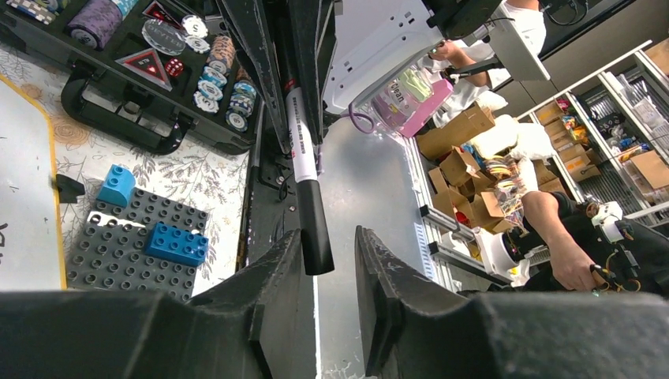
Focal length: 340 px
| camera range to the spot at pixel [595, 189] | 357.4 centimeters. |
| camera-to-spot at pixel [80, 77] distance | 40.0 centimeters. |
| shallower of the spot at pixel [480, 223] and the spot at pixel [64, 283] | The spot at pixel [64, 283]. |
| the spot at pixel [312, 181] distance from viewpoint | 15.1 centimeters. |
